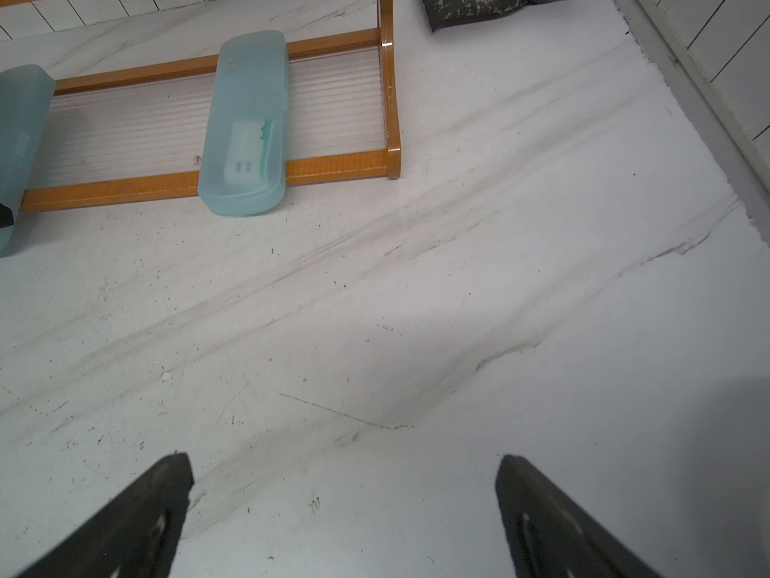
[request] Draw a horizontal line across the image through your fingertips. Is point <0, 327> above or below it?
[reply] Above
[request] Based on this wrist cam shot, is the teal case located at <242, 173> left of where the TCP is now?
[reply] Yes
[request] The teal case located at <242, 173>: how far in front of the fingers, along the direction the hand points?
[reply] Approximately 0.232 m
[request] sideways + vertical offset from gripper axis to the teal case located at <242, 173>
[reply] 0.093 m left; 0.046 m up
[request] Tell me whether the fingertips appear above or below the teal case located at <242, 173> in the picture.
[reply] Below
